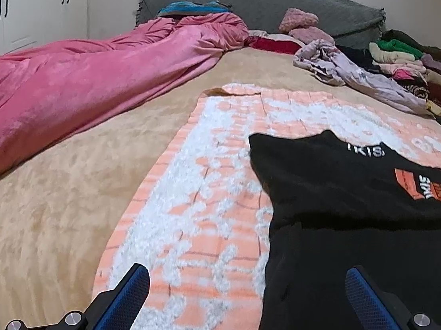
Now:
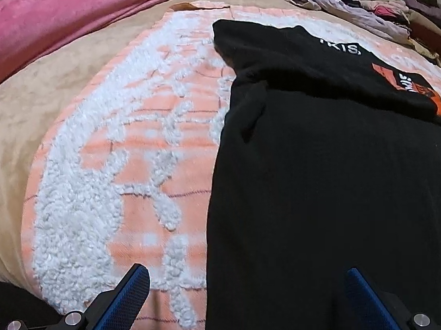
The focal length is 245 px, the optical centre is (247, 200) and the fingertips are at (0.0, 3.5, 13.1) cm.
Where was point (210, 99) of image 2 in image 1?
[251, 240]
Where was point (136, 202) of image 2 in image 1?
out of view
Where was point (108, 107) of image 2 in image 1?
[159, 240]
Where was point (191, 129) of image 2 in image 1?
[237, 278]
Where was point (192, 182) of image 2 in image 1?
[239, 328]
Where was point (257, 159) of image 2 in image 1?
[292, 315]
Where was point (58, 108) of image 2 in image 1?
[107, 223]
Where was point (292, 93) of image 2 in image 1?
[321, 231]
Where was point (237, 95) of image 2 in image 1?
[276, 244]
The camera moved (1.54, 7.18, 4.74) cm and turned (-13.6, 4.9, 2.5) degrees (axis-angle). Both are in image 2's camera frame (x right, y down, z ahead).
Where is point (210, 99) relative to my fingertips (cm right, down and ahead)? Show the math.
Match in image 1: (251, 240)
Lens distortion: too large to triangulate
Depth by eye ~ 19.9 cm
Right of the camera ~ -3.3 cm
Down from the camera ~ -8.8 cm
Offset = (right, down, depth) - fingertips = (-3.3, -8.8, 19.9) - (0.0, 3.5, 13.1) = (-3.3, -12.3, 6.8) cm
Between the fingers? no
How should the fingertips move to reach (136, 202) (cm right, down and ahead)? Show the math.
Match in image 1: out of view, so can't triangulate
Depth by eye ~ 14.0 cm
Right of the camera ~ -6.9 cm
Down from the camera ~ 0.1 cm
Offset = (right, down, depth) - fingertips = (-6.9, 0.1, 14.0) - (0.0, 3.5, 13.1) = (-6.9, -3.4, 0.9) cm
Between the fingers? no
